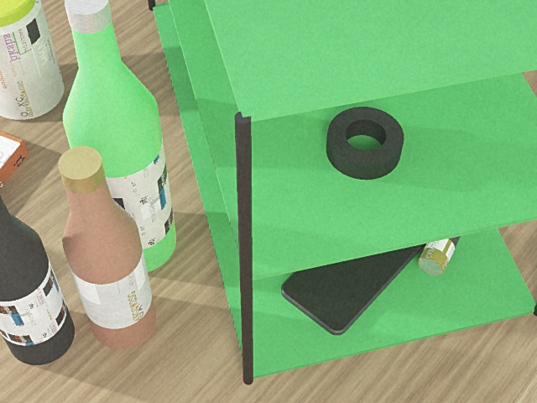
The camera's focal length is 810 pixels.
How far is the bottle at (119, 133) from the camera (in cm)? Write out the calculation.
Real size ≈ 7.3 cm
Edge pixels: (68, 141), (160, 127)
Size in the image = √((160 − 68)² + (141 − 127)²) = 93 px
Depth = focal length × real size ÷ size in the image = 810 × 7.3 ÷ 93 = 63.6 cm
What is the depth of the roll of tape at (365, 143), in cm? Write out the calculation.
Real size ≈ 5.8 cm
Edge pixels: (327, 137), (401, 149)
Size in the image = √((401 − 327)² + (149 − 137)²) = 75 px
Depth = focal length × real size ÷ size in the image = 810 × 5.8 ÷ 75 = 62.6 cm
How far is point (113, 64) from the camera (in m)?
0.60
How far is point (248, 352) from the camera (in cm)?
66.2
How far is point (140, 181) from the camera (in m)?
0.67
